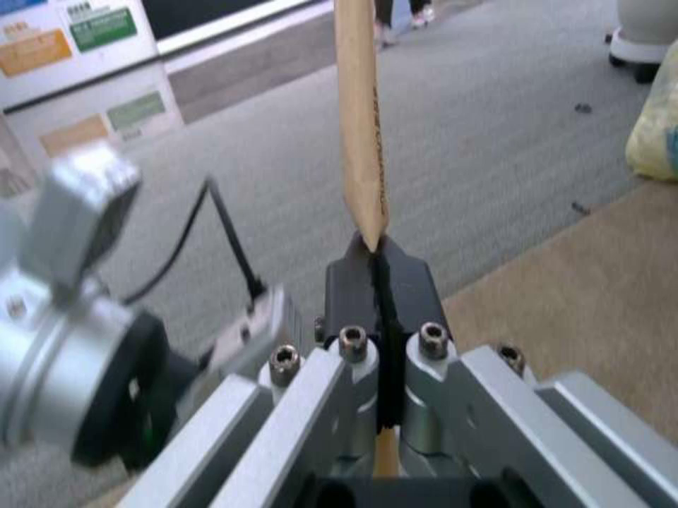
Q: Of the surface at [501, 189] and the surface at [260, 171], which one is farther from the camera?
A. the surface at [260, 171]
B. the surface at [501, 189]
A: A
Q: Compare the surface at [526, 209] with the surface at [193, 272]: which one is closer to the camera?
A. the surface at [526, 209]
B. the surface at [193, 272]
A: A
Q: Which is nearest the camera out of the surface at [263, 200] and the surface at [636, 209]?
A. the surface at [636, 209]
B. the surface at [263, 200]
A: A
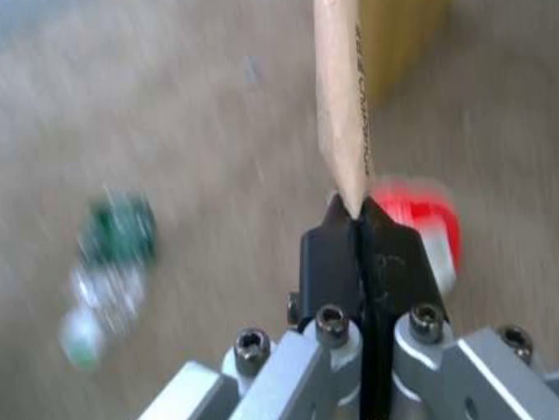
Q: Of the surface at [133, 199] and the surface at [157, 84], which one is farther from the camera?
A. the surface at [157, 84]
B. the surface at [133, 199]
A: A
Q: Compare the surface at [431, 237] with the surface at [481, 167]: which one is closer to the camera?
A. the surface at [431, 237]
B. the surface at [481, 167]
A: A
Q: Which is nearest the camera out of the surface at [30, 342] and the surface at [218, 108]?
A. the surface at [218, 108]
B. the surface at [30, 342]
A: B
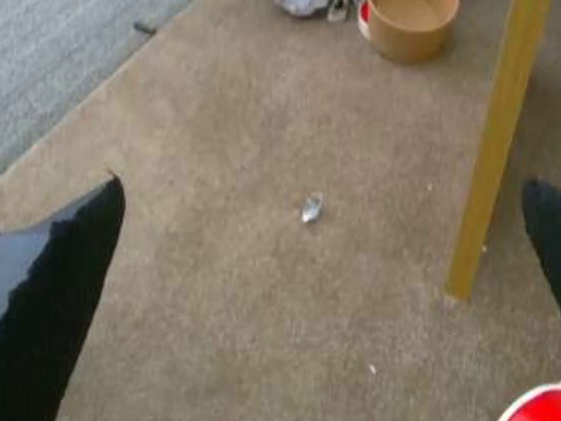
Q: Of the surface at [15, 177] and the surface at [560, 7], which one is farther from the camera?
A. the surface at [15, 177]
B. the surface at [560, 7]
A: B
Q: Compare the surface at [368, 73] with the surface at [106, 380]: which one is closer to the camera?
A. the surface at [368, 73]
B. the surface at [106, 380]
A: B
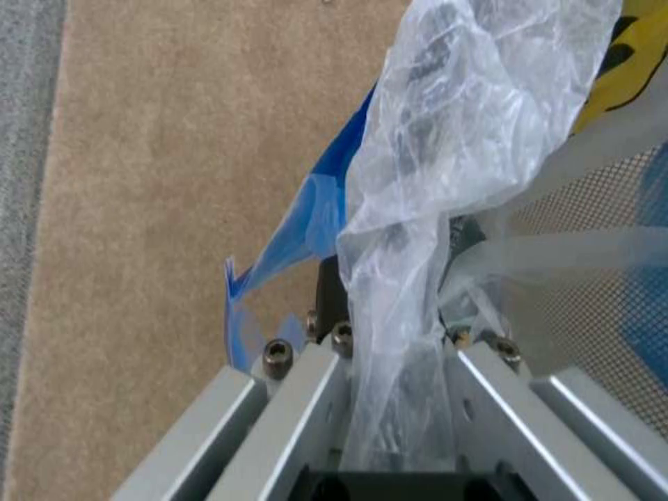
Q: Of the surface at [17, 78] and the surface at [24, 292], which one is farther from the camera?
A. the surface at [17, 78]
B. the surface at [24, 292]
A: A
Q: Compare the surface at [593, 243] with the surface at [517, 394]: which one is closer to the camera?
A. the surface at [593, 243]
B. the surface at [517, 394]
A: B
